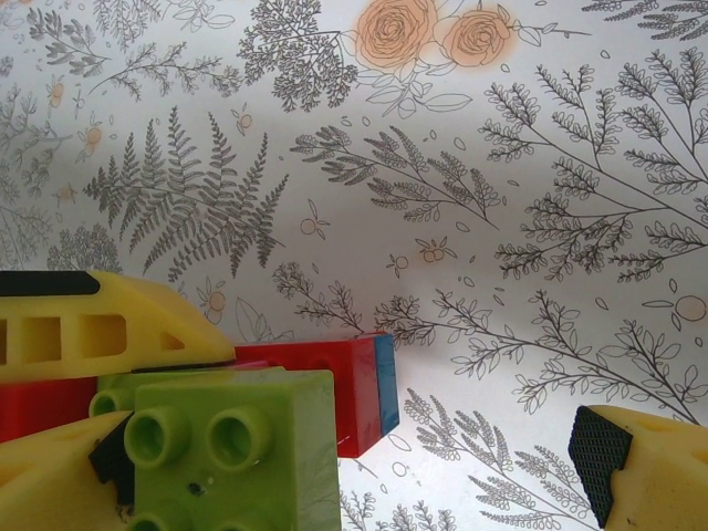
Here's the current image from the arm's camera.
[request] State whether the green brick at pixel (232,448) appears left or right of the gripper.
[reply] left
